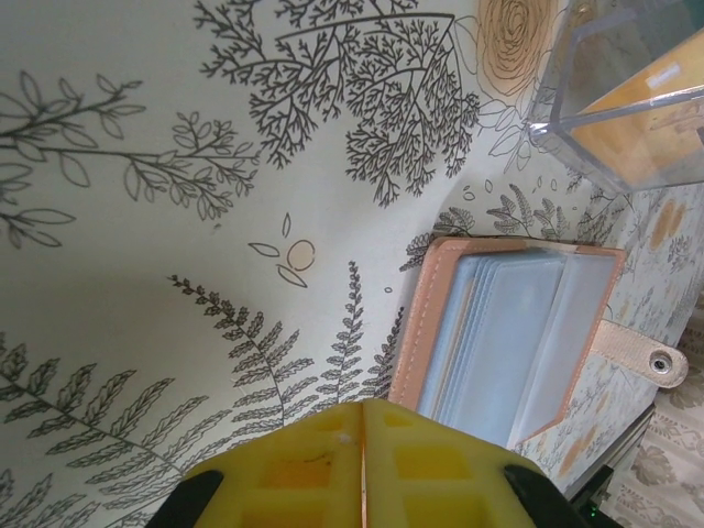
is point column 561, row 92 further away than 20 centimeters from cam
No.
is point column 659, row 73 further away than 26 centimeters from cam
No.
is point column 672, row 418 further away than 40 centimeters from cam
Yes.
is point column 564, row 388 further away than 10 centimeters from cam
Yes.
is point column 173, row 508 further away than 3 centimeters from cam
Yes.
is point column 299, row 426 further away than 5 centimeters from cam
Yes.
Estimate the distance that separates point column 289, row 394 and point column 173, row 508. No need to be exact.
~5 centimeters
